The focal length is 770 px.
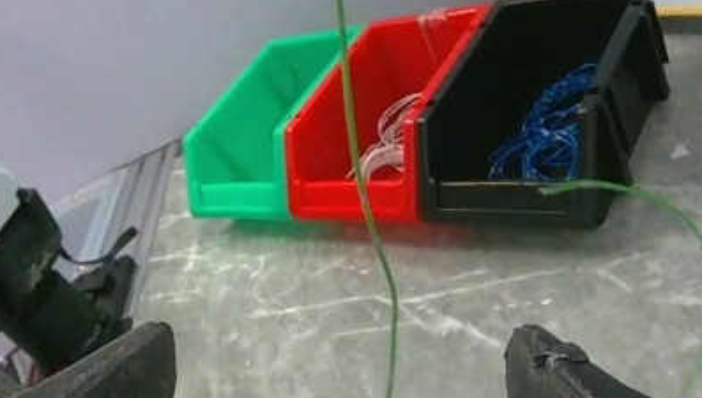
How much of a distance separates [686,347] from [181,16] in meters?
0.591

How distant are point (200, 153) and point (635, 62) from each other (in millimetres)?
356

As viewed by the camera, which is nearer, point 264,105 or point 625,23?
point 625,23

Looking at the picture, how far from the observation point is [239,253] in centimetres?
63.7

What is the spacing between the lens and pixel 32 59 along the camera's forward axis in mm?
806

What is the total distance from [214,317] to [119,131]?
353 mm

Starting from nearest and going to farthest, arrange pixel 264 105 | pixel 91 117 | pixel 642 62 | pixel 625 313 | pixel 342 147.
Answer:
pixel 625 313
pixel 642 62
pixel 342 147
pixel 264 105
pixel 91 117

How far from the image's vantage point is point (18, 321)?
576 millimetres

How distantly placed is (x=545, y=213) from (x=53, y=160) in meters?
0.621

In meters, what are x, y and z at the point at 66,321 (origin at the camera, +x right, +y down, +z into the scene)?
(-0.222, 0.096, 0.598)

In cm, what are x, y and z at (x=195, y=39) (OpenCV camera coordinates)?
(-15.9, -16.1, 79.9)

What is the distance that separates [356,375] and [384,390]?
1.02 inches

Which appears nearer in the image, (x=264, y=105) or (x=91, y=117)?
(x=264, y=105)

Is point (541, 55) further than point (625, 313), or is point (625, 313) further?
point (541, 55)

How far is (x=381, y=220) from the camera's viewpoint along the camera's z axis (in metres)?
0.533

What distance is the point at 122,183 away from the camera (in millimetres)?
856

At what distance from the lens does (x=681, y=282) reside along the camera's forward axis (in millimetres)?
406

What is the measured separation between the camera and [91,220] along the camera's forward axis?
81.8 centimetres

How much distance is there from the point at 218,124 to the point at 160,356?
550 mm

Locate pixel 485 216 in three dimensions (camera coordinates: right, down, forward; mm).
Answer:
(84, 12, 481)

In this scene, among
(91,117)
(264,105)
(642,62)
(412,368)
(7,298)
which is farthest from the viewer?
(91,117)

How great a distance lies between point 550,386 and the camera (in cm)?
10.9

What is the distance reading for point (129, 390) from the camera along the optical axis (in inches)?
4.71
